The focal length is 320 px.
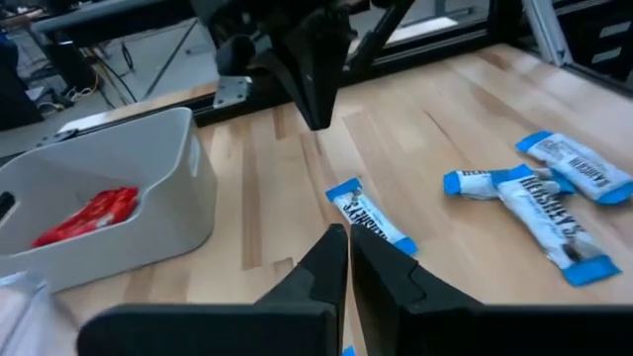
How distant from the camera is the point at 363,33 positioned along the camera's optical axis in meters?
0.465

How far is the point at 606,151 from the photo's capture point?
0.894 ft

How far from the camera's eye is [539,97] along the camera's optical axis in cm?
35.3

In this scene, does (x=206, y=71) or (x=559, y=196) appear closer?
(x=559, y=196)

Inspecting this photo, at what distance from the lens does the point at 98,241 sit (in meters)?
0.252

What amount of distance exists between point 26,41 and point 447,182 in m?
4.554

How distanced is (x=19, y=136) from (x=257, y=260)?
3910 mm

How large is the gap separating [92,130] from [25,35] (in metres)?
4.045

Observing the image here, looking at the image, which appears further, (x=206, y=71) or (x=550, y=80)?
(x=206, y=71)

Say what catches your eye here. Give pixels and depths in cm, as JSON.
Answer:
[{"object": "grey bin", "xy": [148, 198], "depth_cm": 23.6}]

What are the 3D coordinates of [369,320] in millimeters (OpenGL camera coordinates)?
(13, -35, -81)

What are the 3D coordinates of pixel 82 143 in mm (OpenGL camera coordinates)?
(-251, 39, -336)

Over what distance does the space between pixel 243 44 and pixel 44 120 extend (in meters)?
4.011

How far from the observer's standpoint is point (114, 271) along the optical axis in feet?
0.915

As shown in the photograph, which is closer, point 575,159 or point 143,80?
point 575,159

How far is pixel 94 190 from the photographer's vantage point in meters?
0.366

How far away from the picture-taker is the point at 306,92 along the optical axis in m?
0.258

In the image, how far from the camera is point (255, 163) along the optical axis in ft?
1.223
